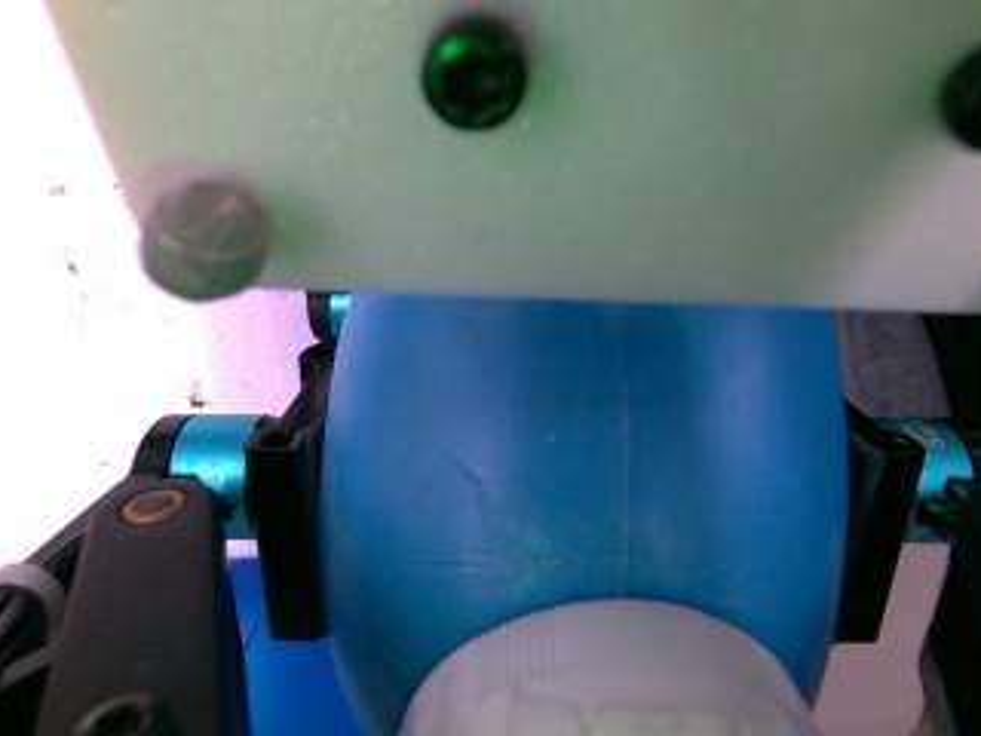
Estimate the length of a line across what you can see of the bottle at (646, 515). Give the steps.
True size ≈ 5.8 cm
Edges: (323, 515), (847, 515)
Apparent size = 847 - 323 = 524 px
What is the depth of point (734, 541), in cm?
6.6
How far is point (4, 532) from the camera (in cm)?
32.8
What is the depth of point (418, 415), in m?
0.07
